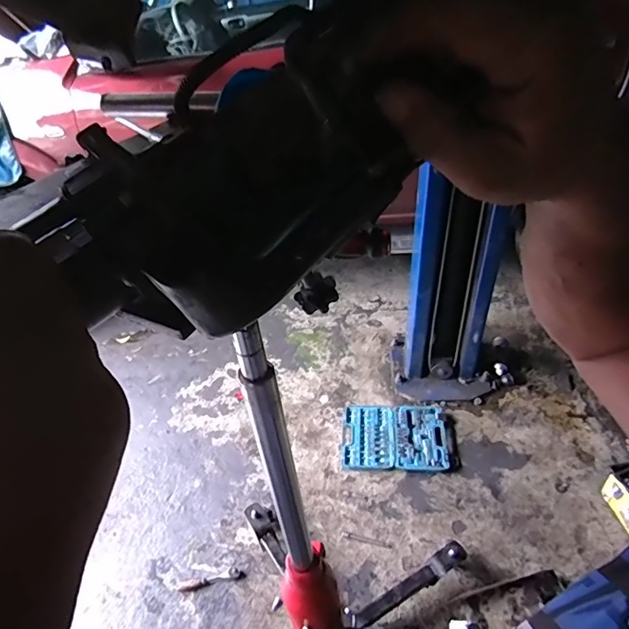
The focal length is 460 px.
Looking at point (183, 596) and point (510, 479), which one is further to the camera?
point (510, 479)

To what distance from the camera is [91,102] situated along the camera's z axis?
6.392 ft

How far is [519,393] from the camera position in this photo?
1.822 m

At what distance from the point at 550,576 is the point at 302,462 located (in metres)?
0.848

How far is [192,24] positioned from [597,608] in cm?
240.1

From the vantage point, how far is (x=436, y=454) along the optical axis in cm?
164.1

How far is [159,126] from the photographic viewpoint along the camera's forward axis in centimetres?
48.7

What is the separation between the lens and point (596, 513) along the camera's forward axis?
4.772ft

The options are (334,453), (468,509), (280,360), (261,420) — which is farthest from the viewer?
(280,360)

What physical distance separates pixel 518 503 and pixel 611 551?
274mm

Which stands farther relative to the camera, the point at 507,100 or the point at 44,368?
the point at 507,100

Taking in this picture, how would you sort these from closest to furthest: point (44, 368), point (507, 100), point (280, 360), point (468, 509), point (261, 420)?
point (44, 368) < point (507, 100) < point (261, 420) < point (468, 509) < point (280, 360)

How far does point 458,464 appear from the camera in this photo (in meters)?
1.616

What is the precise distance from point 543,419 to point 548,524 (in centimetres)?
40.9

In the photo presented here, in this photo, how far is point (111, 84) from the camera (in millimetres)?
1761

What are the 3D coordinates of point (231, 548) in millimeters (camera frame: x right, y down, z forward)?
(-268, 759, 1489)

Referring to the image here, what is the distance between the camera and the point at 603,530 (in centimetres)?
141.6

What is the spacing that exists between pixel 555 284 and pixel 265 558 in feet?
4.593

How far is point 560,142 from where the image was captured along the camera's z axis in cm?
19.0

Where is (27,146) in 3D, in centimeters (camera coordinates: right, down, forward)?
(-117.5, -68.5, 189.5)

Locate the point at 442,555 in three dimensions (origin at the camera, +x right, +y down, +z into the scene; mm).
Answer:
(369, 693, 1316)

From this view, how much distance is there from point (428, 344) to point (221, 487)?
0.932 m
